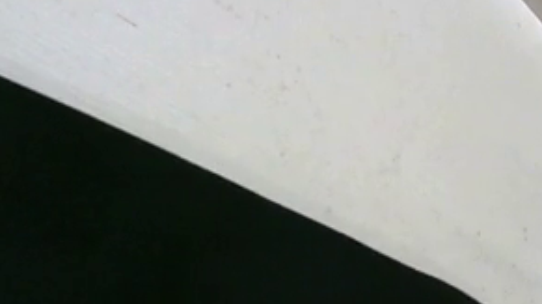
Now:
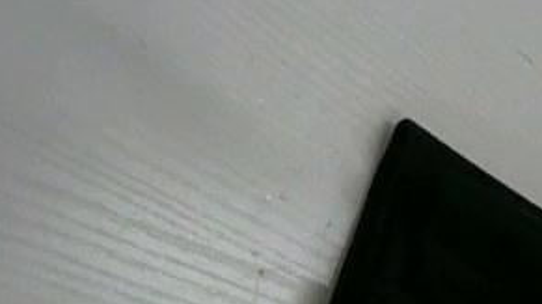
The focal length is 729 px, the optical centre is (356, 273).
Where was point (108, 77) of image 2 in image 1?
out of view
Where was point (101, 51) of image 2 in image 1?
out of view
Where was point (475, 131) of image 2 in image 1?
[83, 84]
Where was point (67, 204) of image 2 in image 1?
out of view
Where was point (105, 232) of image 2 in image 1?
out of view
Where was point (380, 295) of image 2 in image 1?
out of view
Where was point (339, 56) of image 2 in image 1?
out of view
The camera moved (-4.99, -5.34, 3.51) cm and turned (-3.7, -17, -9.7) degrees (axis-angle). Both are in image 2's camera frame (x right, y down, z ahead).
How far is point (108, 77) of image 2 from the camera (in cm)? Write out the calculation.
Match in image 1: out of view, so can't triangulate
Estimated depth ≈ 19.3 cm
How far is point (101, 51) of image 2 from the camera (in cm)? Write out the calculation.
Match in image 1: out of view, so can't triangulate
Estimated depth ≈ 19.2 cm
